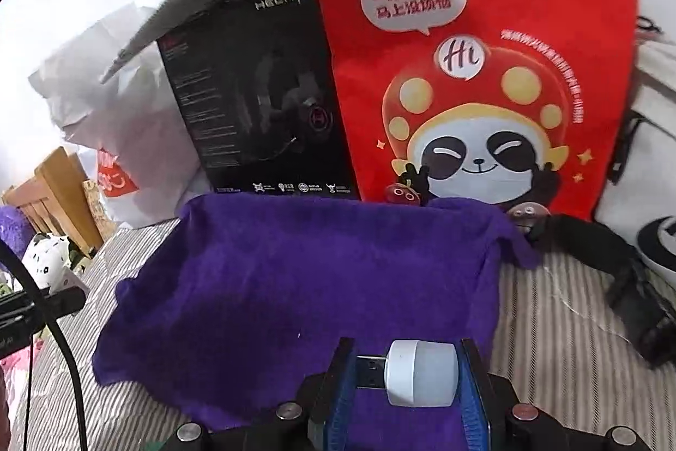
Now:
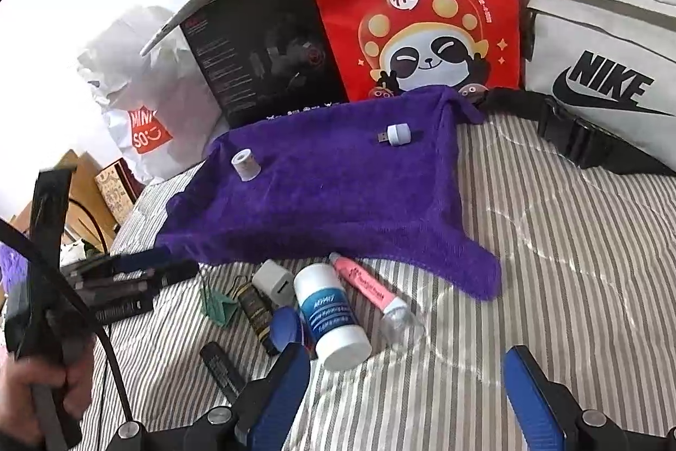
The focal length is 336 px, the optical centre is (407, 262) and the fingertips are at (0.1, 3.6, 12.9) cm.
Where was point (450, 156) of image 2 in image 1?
[486, 336]
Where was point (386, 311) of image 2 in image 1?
out of view
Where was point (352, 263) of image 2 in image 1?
out of view
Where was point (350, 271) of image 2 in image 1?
out of view
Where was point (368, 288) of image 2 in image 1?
out of view
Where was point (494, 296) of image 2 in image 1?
out of view
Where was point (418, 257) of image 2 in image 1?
out of view
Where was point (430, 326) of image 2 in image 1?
out of view
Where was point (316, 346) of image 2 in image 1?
out of view
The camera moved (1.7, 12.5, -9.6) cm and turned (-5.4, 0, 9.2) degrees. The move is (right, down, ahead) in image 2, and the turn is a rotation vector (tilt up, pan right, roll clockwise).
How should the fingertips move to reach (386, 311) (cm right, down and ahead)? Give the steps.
In image 1: out of view, so can't triangulate
Depth by eye ≈ 23.5 cm
Right of the camera = (x - centre x) · depth / focal length = (386 - 407) · 23.5 / 336 = -1.5 cm
Down from the camera = (y - centre y) · depth / focal length = (311 - 262) · 23.5 / 336 = 3.4 cm
Offset = (right, down, depth) - fingertips = (-1.5, 3.4, 23.5) - (0.1, 3.6, 12.9) = (-1.6, -0.2, 10.6) cm
Between the fingers? no
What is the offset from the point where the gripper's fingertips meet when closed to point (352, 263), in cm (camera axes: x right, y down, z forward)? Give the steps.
In image 1: out of view, so can't triangulate
Depth by eye ≈ 26.6 cm
Right of the camera = (x - centre x) · depth / focal length = (352 - 407) · 26.6 / 336 = -4.4 cm
Down from the camera = (y - centre y) · depth / focal length = (263 - 262) · 26.6 / 336 = 0.1 cm
Offset = (right, down, depth) - fingertips = (-4.4, 0.1, 26.6) - (0.1, 3.6, 12.9) = (-4.5, -3.5, 13.7) cm
Between the fingers? no
